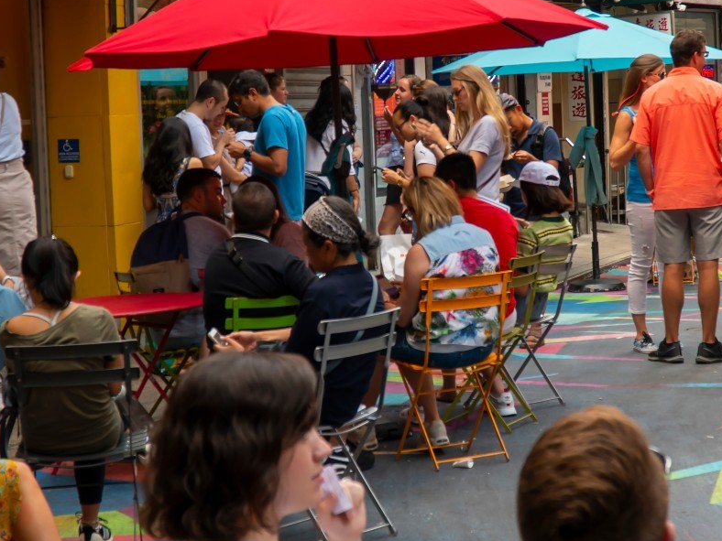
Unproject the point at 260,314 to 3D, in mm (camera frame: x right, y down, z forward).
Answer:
(-424, 185, 6766)

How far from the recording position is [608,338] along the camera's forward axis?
1146 cm

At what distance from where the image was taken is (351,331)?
6.47m

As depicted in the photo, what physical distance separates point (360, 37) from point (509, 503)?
3.13 meters

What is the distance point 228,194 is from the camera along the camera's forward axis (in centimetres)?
1118

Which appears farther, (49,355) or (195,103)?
(195,103)

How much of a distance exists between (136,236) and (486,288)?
18.9ft

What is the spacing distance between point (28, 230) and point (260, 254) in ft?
13.1

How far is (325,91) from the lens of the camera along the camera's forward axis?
11659mm

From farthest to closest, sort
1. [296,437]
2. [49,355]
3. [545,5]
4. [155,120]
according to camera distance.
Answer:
1. [155,120]
2. [545,5]
3. [49,355]
4. [296,437]

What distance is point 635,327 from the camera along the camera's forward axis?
11.4 meters

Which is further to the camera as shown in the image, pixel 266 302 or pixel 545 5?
pixel 545 5

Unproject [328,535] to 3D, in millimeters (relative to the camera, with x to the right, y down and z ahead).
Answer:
(-55, 458, 2776)

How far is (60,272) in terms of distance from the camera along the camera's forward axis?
20.0ft

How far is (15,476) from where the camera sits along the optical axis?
4946 millimetres

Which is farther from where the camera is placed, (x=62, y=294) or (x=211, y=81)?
(x=211, y=81)

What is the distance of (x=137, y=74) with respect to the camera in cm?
1242

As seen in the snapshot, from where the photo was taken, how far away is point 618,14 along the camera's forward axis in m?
22.0

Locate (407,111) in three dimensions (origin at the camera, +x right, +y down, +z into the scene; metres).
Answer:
(0.31, -1.05, 10.45)

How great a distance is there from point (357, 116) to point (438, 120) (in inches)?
178

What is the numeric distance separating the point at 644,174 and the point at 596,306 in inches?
126

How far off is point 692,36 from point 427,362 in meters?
3.65

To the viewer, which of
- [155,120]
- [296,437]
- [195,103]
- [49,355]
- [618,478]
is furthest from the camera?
[155,120]
